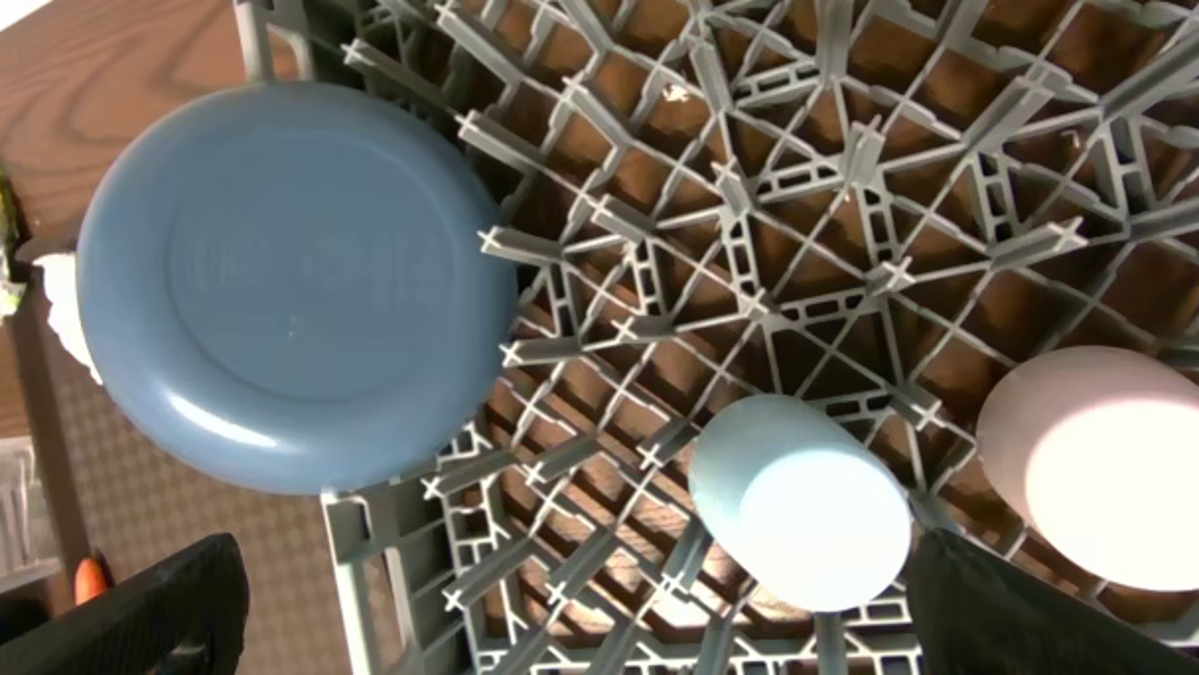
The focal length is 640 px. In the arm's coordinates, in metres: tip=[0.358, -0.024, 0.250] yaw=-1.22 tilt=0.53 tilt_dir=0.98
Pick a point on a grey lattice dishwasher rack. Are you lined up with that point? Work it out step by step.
Grey lattice dishwasher rack: at (965, 208)
Going straight down, the gripper lands at: (724, 435)
Error right in the image ~ 0.101 m
Error up in the image ~ 0.101 m
Image right, in the arm's axes = (cos(yaw), sin(yaw)) = (cos(-1.22), sin(-1.22)) = (0.344, -0.939)
Image up, in the arm's axes = (-sin(yaw), cos(yaw)) = (0.939, 0.344)
Move = error right * image right + error up * image up = 0.101 * (0.344, -0.939) + 0.101 * (0.939, 0.344) = (0.130, -0.060) m
Goal = tip + move = (0.358, -0.024) + (0.130, -0.060) = (0.488, -0.084) m
Length of the move = sqrt(0.130**2 + (-0.060)**2) = 0.143 m
Lined up (within 0.02 m)? 0.143 >= 0.02, so no
